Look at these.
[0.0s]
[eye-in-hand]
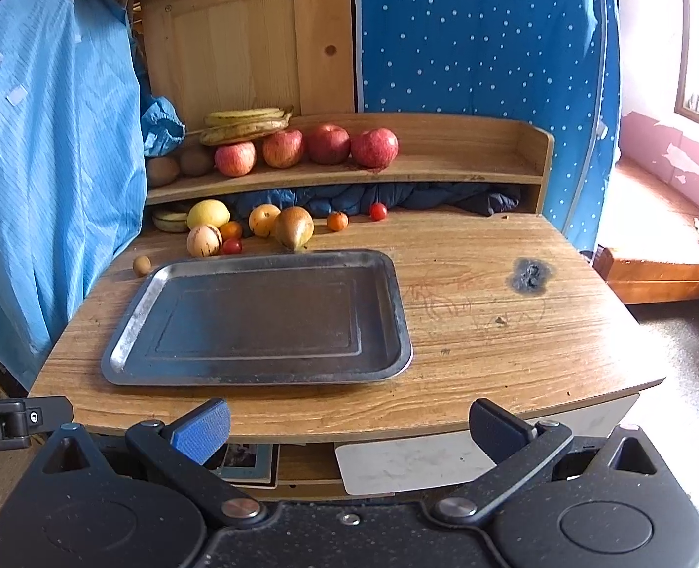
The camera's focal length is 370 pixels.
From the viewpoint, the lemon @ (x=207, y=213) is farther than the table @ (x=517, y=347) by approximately 17 cm.
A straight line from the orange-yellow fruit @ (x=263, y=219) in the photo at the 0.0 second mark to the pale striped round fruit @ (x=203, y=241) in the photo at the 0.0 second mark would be 9 cm long.
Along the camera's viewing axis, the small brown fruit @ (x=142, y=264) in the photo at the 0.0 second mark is 44 cm out.
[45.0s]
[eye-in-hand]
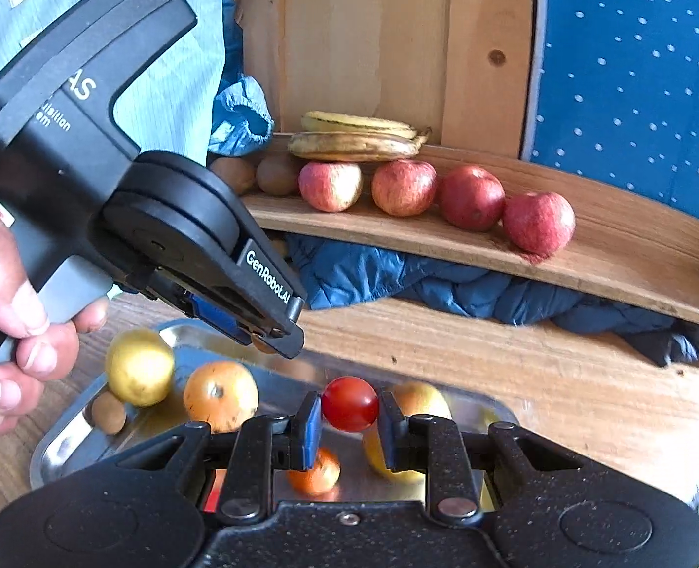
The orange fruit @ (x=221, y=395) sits 21 cm from the camera.
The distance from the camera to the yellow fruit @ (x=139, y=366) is 21 cm.
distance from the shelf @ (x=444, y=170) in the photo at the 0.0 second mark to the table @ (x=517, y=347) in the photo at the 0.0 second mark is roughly 31 cm
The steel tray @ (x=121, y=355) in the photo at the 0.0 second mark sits 32 cm from the camera.
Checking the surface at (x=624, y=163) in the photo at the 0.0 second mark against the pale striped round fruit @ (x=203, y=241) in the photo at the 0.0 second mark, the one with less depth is the pale striped round fruit @ (x=203, y=241) in the photo at the 0.0 second mark.
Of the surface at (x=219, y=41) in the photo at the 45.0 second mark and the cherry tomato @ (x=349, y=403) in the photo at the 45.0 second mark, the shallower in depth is the cherry tomato @ (x=349, y=403) in the photo at the 45.0 second mark.
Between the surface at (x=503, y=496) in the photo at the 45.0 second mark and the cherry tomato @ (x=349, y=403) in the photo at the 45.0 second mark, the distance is 7 cm.
